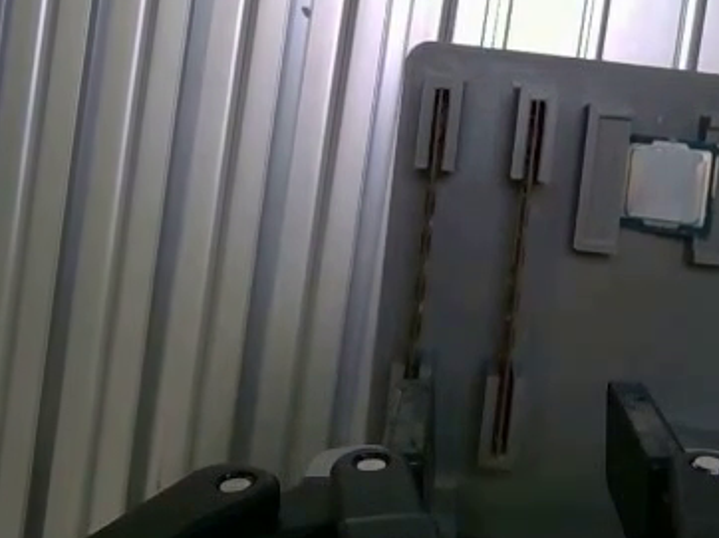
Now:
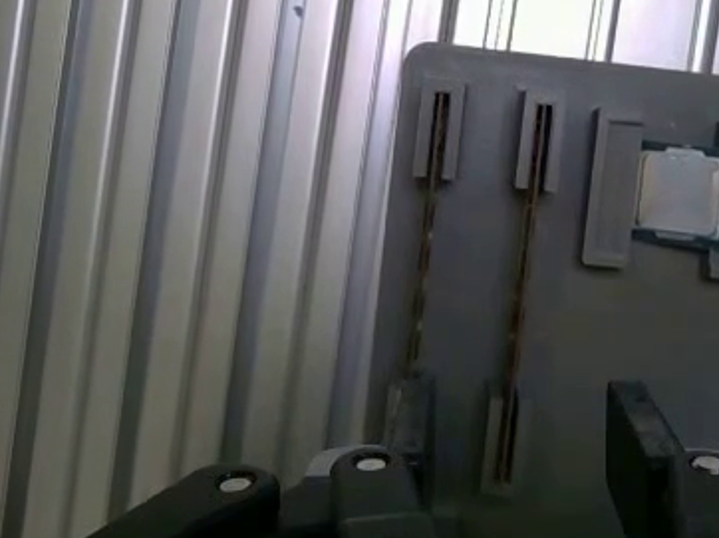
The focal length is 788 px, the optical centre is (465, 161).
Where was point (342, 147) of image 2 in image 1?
[348, 140]
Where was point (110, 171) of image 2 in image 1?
[129, 163]
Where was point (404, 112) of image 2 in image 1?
[406, 107]
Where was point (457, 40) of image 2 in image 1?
[456, 39]
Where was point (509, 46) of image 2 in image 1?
[505, 45]
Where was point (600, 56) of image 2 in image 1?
[591, 54]
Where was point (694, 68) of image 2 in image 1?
[680, 65]
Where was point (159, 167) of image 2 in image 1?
[176, 159]
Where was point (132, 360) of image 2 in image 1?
[150, 341]
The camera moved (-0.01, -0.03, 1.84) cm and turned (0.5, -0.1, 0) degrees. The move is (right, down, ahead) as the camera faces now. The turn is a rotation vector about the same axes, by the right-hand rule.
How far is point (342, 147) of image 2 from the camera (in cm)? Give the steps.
In image 1: (348, 140)
Lens distortion: small
Corrected for the turn = (348, 140) rotated by (-0.5, 0.1, 0) degrees = (349, 147)
Parallax in x = 349 − 342 = 7 px, too small to triangulate
Depth ≈ 30.0 cm
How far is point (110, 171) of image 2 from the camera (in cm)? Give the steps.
In image 1: (129, 163)
Lens distortion: small
Corrected for the turn = (129, 163) rotated by (-0.5, 0.1, 0) degrees = (131, 170)
Parallax in x = 131 − 110 = 21 px
Pixels from centre = 131 − 465 = -334 px
Depth = (focal length × move right − pixels from centre × move ahead) ÷ parallax = (788 × (-0.01) − (-334) × 1.84) ÷ 21 = (-7.88 − (-614.56)) ÷ 21 = 606.68 ÷ 21 = 28.9 cm
